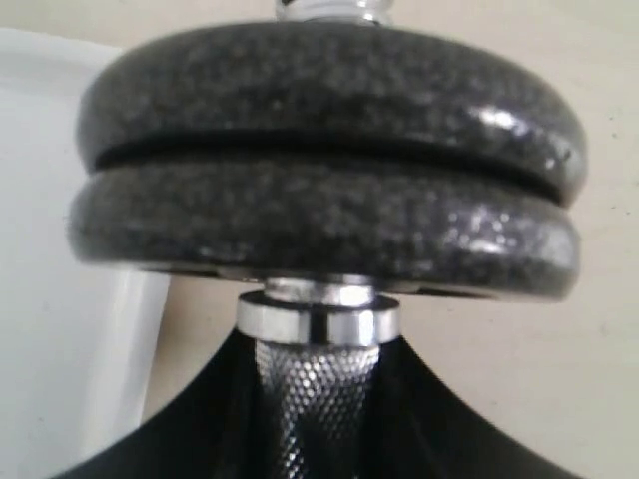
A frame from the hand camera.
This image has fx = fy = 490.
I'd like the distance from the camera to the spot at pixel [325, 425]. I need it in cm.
approx. 7.8 cm
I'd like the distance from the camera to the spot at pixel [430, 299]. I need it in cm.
approx. 14.7 cm
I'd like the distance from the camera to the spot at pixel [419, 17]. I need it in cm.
approx. 15.0 cm
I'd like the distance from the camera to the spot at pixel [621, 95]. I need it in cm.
approx. 14.5 cm
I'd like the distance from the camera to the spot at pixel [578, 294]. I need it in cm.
approx. 14.4 cm
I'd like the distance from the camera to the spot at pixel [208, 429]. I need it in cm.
approx. 6.8 cm
